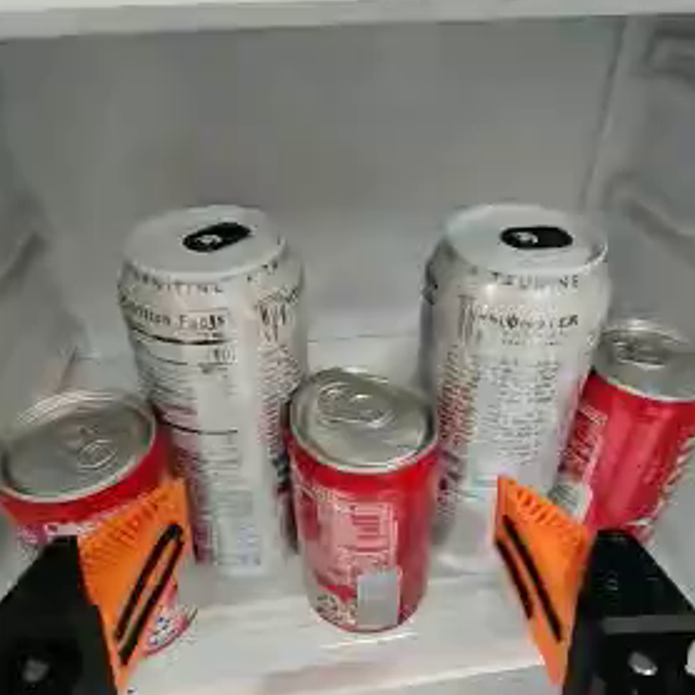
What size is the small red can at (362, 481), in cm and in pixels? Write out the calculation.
Actual span ≈ 10.6 cm
Edge pixels: (362, 373), (362, 631)
Span in the image = 631 − 373 = 258 px
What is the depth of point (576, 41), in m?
0.372
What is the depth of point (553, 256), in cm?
19.6
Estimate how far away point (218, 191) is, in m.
0.395
